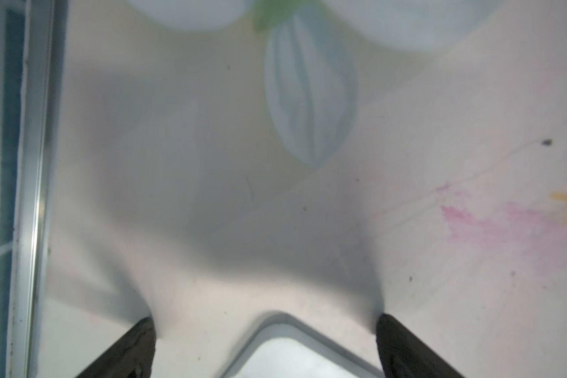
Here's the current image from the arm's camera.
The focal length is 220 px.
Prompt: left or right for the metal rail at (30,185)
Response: With the gripper as reference, the metal rail at (30,185) sits to the left.

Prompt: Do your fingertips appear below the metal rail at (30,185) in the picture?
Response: Yes.

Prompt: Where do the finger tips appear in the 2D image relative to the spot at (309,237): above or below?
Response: In the 2D image, the finger tips are below the spot at (309,237).

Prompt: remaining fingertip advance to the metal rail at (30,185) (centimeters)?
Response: Moving straight along its axis, the tool tip reaches the level of the metal rail at (30,185) after 0.8 cm.

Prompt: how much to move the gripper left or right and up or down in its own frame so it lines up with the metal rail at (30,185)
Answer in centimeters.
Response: To line the gripper up with the metal rail at (30,185) in its own frame, it should move 8.1 cm to the left and 5.5 cm up.

